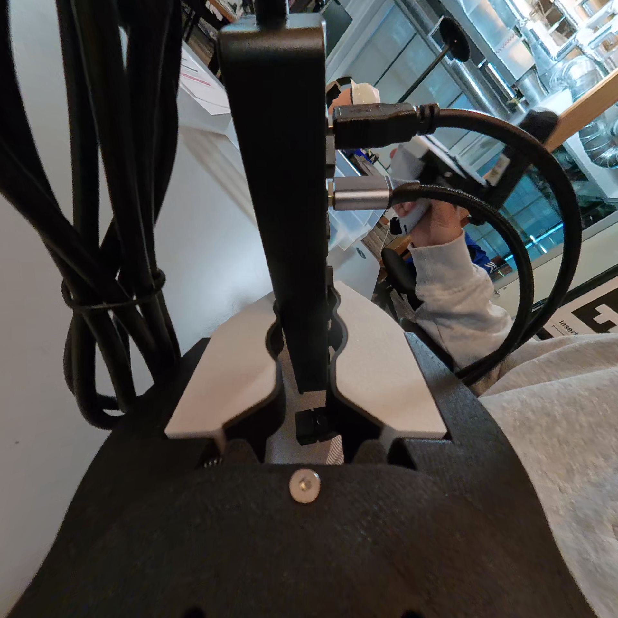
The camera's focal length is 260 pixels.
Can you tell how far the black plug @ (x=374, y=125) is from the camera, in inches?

That's 3.3 in.

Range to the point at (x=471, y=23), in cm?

That's 368.6 cm.

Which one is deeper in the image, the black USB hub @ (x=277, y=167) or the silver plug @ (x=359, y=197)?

the silver plug

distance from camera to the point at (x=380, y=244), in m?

The depth is 4.545 m.

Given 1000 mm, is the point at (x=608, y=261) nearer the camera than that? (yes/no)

no

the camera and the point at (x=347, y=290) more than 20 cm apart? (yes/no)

no

